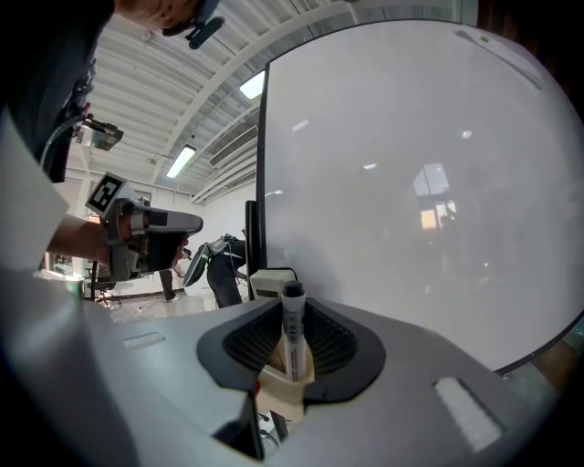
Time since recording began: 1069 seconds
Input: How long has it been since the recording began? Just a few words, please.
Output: 1069 seconds
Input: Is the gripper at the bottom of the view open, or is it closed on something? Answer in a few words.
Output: Closed on a marker
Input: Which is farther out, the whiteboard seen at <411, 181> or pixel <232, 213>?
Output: Pixel <232, 213>
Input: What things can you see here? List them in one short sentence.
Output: I can see a whiteboard, a marker between gripper fingers, people, a handheld device with a black-and-white square tag, and ceiling lights.
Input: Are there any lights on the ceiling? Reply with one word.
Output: Yes
